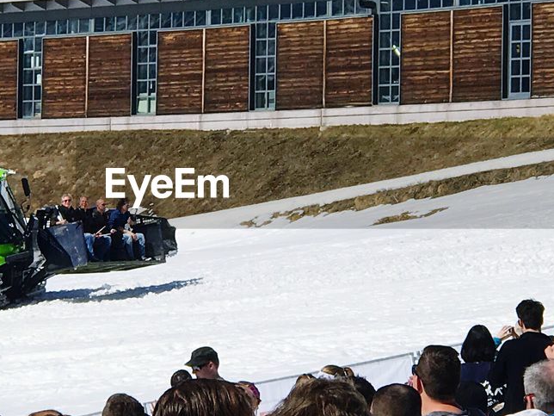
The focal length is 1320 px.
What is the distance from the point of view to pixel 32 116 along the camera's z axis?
47.1 meters

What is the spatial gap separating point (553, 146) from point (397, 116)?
7.04 m

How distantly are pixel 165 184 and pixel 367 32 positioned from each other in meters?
8.11

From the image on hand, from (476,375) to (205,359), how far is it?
2.15m

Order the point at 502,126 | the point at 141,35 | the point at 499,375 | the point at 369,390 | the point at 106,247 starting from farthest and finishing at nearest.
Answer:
the point at 141,35 → the point at 502,126 → the point at 106,247 → the point at 499,375 → the point at 369,390

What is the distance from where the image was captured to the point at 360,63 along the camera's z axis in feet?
139

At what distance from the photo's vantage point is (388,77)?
42165 mm

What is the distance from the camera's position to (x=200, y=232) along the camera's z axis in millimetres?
33165

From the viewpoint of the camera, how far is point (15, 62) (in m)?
47.4

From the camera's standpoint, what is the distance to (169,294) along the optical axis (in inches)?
906

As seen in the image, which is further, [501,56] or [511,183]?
[501,56]

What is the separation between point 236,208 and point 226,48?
28.6 ft

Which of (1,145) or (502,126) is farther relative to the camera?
(1,145)

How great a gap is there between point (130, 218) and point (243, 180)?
1551 cm

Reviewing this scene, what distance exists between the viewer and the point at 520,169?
32412 millimetres

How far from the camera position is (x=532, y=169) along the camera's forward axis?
3223 centimetres

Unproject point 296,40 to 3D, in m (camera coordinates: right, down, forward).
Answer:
(0.64, -5.49, 43.44)

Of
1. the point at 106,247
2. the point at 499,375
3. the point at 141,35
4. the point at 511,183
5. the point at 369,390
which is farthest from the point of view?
the point at 141,35

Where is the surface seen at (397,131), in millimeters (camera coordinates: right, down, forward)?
(3650, -2316, 40078)

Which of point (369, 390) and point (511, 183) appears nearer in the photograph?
point (369, 390)

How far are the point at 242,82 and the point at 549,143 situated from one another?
1198cm

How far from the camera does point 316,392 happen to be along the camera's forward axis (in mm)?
3344

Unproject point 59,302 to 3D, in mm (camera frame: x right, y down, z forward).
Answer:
(-3898, 1698, 23689)
